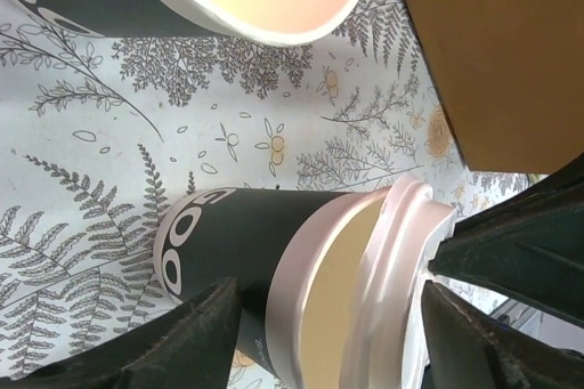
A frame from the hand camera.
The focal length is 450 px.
- the takeout coffee at [236, 249] left/right of gripper: left
